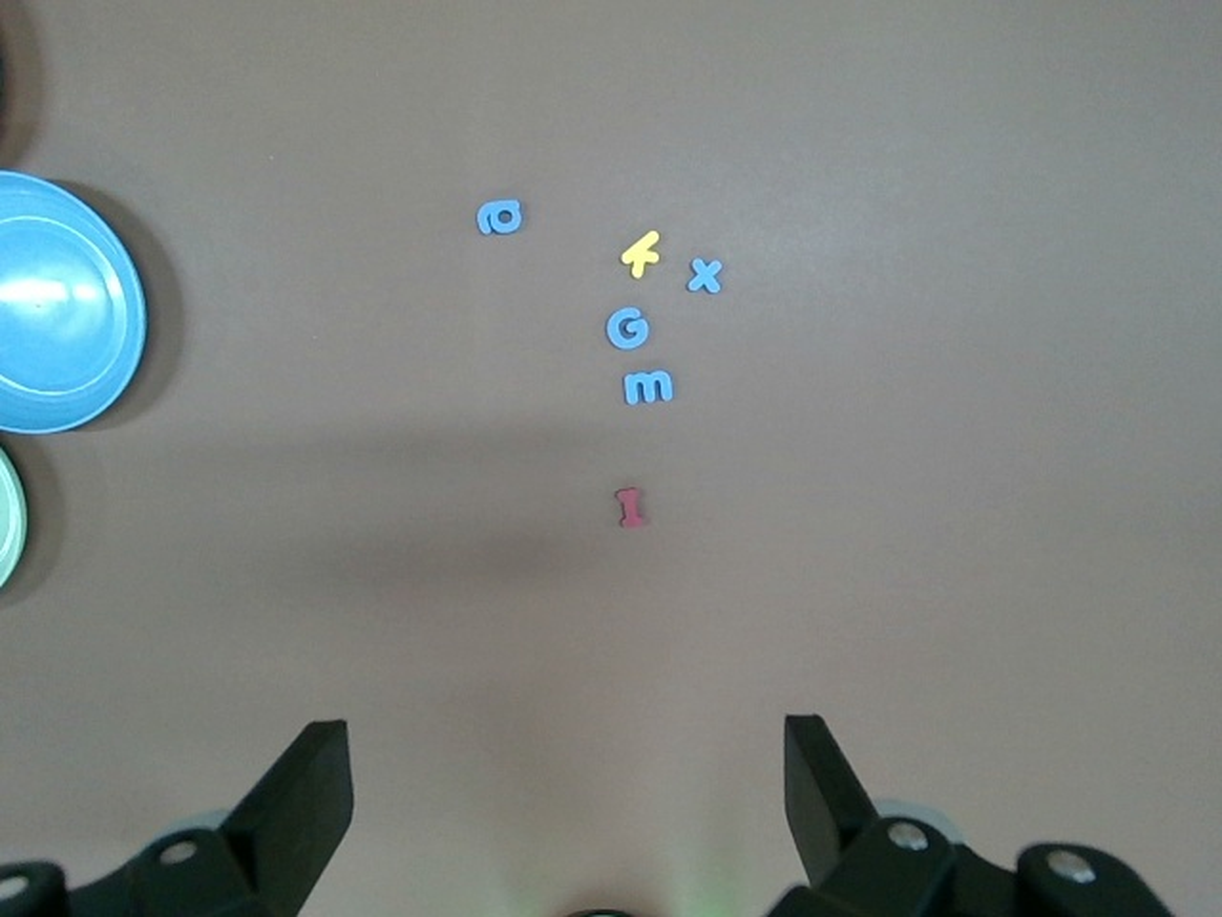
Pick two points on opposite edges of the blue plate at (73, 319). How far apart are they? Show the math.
Physical size ≈ 17.6 cm
Edges: (73, 197), (73, 426)
Size in pixels = 426 − 197 = 229 px
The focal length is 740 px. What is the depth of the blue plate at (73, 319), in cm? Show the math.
Depth = focal length × physical size ÷ size in pixels = 740 × 17.6 ÷ 229 = 56.9 cm
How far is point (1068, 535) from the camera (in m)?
0.609
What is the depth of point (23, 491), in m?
0.622
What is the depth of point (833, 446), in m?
0.598
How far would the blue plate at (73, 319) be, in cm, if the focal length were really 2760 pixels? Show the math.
Depth = focal length × physical size ÷ size in pixels = 2760 × 17.6 ÷ 229 = 212.1 cm
